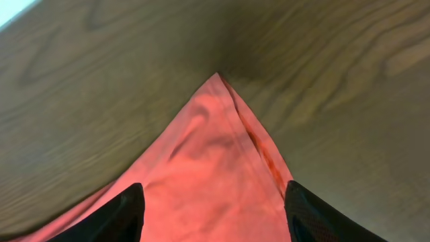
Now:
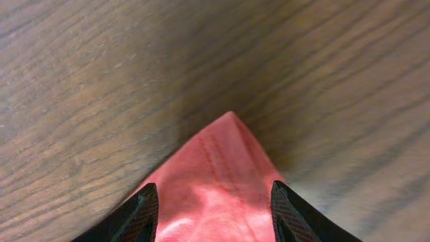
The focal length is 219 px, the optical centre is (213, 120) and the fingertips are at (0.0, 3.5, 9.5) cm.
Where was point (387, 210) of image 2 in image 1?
[290, 110]
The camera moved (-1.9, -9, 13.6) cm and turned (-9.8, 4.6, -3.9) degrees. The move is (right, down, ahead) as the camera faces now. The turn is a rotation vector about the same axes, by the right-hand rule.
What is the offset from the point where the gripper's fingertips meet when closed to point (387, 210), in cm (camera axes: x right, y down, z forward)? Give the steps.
Match in image 1: (290, 110)
Lens distortion: small
Corrected for the turn = (290, 110) rotated by (9.8, -4.6, 3.9) degrees = (274, 77)
Parallax in y = 77 − 210 = -133 px
Pixels from centre = 77 − 120 = -43 px
Depth = (focal length × move down − pixels from centre × move ahead) ÷ parallax = (219 × (-9) − (-43) × 13.6) ÷ (-133) = (-1971 − (-584.8)) ÷ (-133) = -1386.2 ÷ (-133) = 10.4 cm
Right of the camera = (x − centre x) × depth ÷ focal length = (387 − 213) × 10.4 ÷ 219 = 8.3 cm
Down from the camera = (y − centre y) × depth ÷ focal length = (210 − 120) × 10.4 ÷ 219 = 4.3 cm
Offset = (right, down, depth) − fingertips = (8.3, 4.3, 10.4) − (0.0, 3.5, 9.5) = (8.3, 0.8, 0.9) cm
If I closed now, would that point be between the fingertips? no
